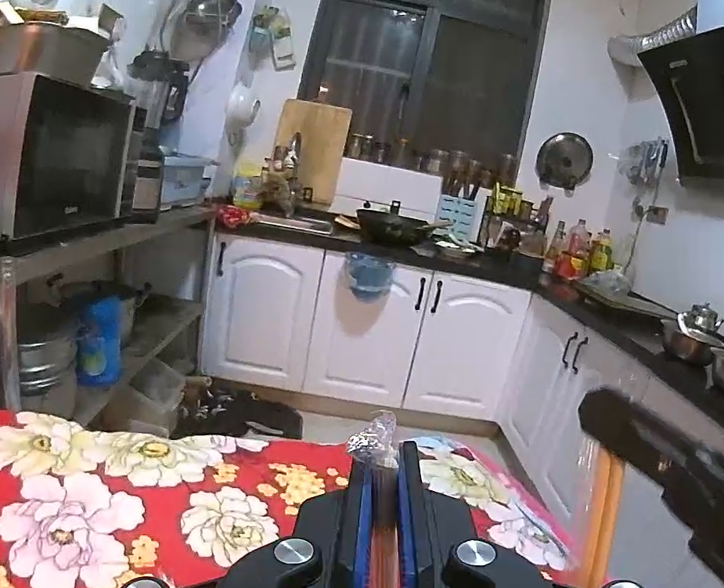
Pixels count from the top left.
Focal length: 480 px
The floral bench near 70,534 and point 538,120 are 2.5 meters apart.
Of point 556,76 and the floral bench near 70,534, the camera is farther from point 556,76.
Point 556,76 and point 665,85 sit about 0.8 meters from each other.
The Euclidean distance from point 594,358 to point 485,203 measures 1.2 meters.
Looking at point 538,120 and point 665,85, the one further back is point 538,120.
